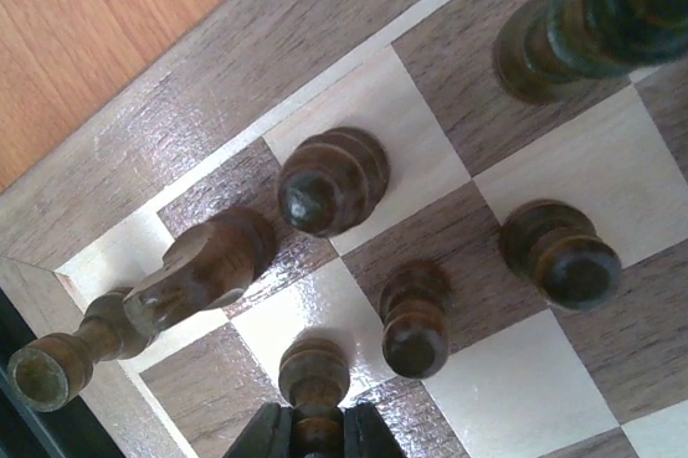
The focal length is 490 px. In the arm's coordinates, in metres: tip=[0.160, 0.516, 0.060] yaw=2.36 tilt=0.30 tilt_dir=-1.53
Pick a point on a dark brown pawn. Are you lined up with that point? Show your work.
Dark brown pawn: at (552, 246)
Where the gripper would land: (321, 429)
Gap right in the image ≈ 0.036 m
Gap up in the image ≈ 0.040 m
Image right, in the arm's axes = (cos(yaw), sin(yaw)) = (cos(2.36), sin(2.36)) = (-0.710, 0.704)
Image up, in the arm's axes = (-sin(yaw), cos(yaw)) = (-0.704, -0.710)
Move = gap right × image right + gap up × image up = 0.036 × (-0.710, 0.704) + 0.040 × (-0.704, -0.710) = (-0.054, -0.003) m
Goal = tip + move = (0.160, 0.516) + (-0.054, -0.003) = (0.106, 0.513) m
Length of the move = √((-0.054)² + (-0.003)²) = 0.054 m
Lined up (within 0.02 m)? 0.054 ≥ 0.02, so no
